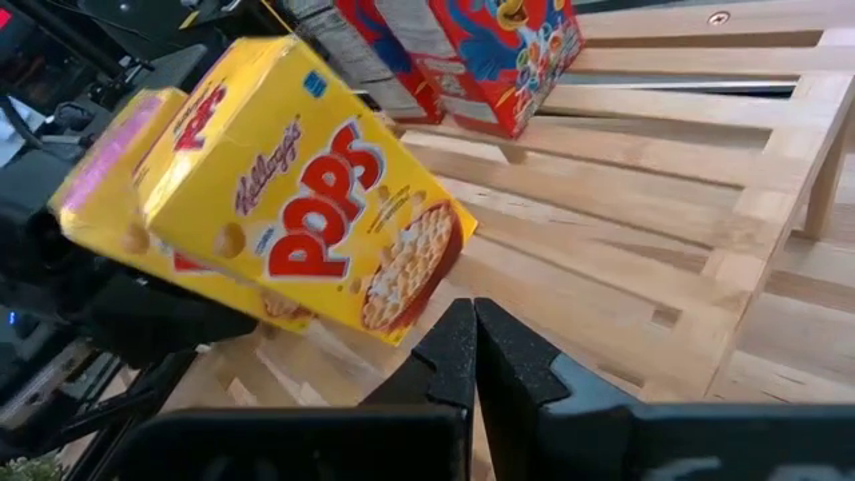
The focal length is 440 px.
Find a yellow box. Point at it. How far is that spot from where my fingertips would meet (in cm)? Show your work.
Where the fingertips would meet: pixel (475, 315), depth: about 10.9 cm
Yellow box: pixel (286, 191), depth: about 13.6 cm
Forward = object depth - fingertip depth = 13.6 - 10.9 = 2.7 cm
Right of the fingertips: about -5.7 cm
Down from the fingertips: about -3.4 cm
Total distance = sqrt(forward^2 + right^2 + down^2) = sqrt(2.7^2 + (-5.7)^2 + (-3.4)^2) = 7.2 cm
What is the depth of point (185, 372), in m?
0.587
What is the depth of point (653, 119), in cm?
18.4
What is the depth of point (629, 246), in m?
0.165
